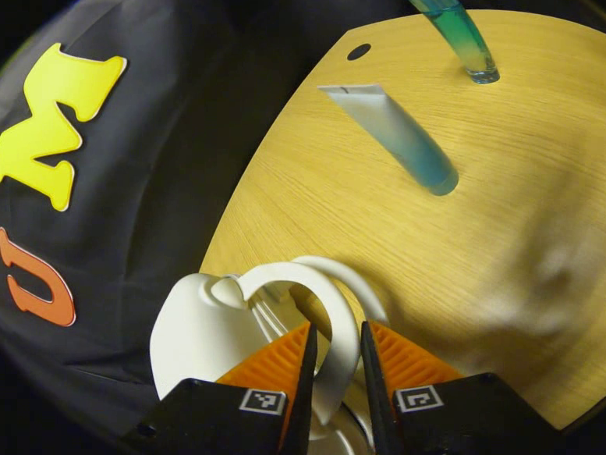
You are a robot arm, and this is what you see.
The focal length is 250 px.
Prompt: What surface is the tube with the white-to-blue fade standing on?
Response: A light wood-look tabletop

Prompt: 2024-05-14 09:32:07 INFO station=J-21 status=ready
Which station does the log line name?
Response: The log line names station J-21.

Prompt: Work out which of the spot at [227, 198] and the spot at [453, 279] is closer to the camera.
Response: the spot at [453, 279]

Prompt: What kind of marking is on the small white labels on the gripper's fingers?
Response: Black-and-white square marker patterns

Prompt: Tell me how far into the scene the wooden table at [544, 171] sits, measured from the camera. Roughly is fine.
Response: 11 centimetres

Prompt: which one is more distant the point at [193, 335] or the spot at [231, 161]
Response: the spot at [231, 161]

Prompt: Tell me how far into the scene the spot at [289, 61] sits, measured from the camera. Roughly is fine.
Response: 47 centimetres

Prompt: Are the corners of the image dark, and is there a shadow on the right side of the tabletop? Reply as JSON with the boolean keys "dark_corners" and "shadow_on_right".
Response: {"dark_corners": true, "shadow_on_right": true}

